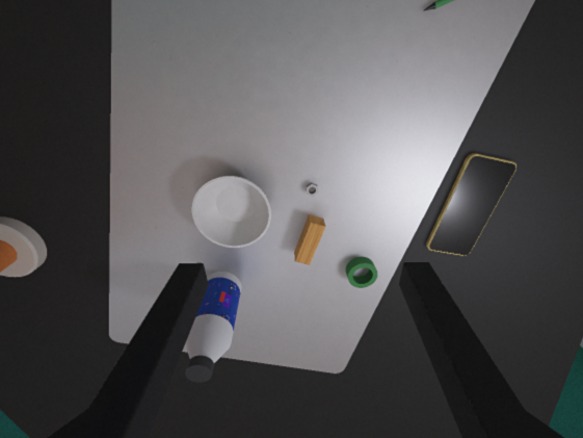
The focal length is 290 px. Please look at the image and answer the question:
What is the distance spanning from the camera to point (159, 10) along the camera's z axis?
31.1 cm

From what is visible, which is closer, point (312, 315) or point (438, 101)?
point (438, 101)

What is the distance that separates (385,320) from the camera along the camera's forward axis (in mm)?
522

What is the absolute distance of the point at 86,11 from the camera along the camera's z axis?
31.0 cm

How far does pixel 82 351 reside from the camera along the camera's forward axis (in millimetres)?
528

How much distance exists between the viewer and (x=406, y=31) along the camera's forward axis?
0.325 metres

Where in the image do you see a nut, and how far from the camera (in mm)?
(312, 192), 403 mm

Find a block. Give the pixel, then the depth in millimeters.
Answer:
(309, 239), 409 millimeters

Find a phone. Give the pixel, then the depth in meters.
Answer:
(470, 204), 0.414 meters

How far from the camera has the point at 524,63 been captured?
1.124 ft

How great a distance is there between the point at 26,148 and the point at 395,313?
1.966 feet

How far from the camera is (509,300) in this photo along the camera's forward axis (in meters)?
0.510

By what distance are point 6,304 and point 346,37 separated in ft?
2.107

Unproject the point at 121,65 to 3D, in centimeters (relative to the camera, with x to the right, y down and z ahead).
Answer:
(-19.3, -17.5, 33.3)

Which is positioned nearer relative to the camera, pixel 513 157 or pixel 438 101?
pixel 438 101

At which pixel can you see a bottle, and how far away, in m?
[213,326], 0.365 m

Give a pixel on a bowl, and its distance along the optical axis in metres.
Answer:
(231, 211), 0.412 metres

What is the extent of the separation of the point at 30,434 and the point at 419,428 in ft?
2.835

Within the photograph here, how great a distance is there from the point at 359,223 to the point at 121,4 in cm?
38.5

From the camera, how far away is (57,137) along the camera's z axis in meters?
0.366

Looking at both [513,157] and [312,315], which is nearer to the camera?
[513,157]

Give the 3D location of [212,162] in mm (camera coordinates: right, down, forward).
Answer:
(-104, -74, 385)
